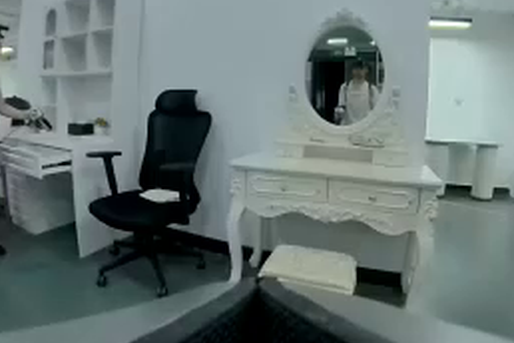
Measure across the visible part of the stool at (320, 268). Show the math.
Real span ≈ 35.6 cm
Edges: (268, 258), (356, 276)
Span in pixels = √((356 - 268)² + (276 - 258)²) = 90 px
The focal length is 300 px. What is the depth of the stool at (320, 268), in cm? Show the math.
Depth = focal length × real span / span in pixels = 300 × 35.6 / 90 = 118.7 cm
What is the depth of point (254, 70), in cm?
182.7
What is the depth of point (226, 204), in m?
1.973
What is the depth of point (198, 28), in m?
1.945
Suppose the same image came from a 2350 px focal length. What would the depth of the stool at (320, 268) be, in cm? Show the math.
Depth = focal length × real span / span in pixels = 2350 × 35.6 / 90 = 929.6 cm
